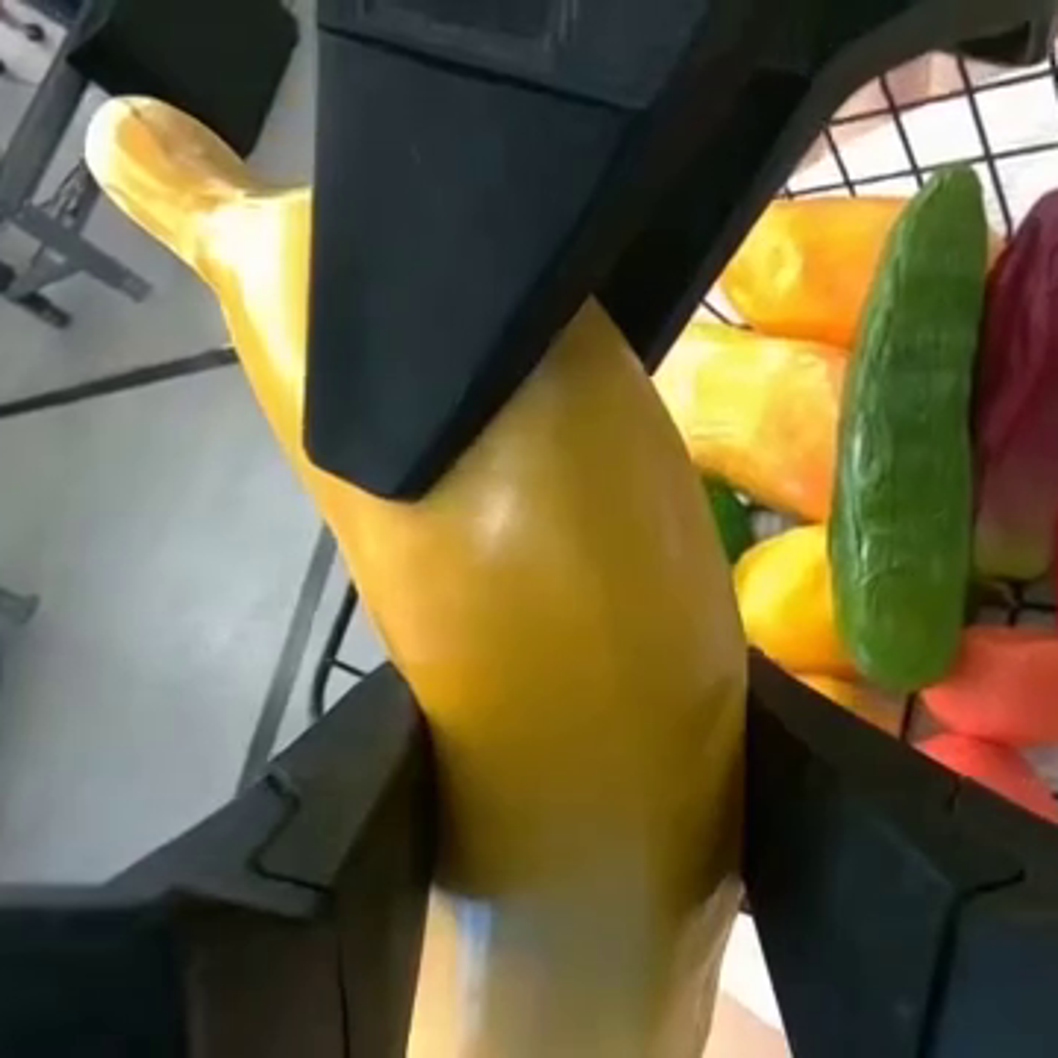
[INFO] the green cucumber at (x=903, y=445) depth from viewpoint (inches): 10.7
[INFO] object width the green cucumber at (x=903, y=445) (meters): 0.035
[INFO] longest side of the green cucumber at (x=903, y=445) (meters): 0.154
